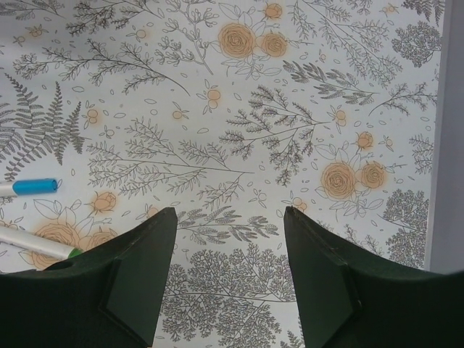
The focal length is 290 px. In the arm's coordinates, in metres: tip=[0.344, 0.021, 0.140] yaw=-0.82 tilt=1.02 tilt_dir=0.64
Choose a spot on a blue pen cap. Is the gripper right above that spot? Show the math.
Blue pen cap: pixel (38, 186)
Where the gripper would land: (209, 215)
Gap right in the picture ≈ -0.149 m
Gap up in the picture ≈ 0.025 m
Picture right, in the arm's axes = (cos(yaw), sin(yaw)) = (cos(-0.82), sin(-0.82)) = (0.682, -0.731)
Picture up, in the arm's axes = (-sin(yaw), cos(yaw)) = (0.731, 0.682)
Move = gap right × picture right + gap up × picture up = -0.149 × (0.682, -0.731) + 0.025 × (0.731, 0.682) = (-0.083, 0.126) m
Target = tip + move = (0.344, 0.021) + (-0.083, 0.126) = (0.261, 0.147) m
Distance to move = √((-0.083)² + 0.126²) = 0.151 m
Lined up (within 0.02 m)? 0.151 ≥ 0.02, so no
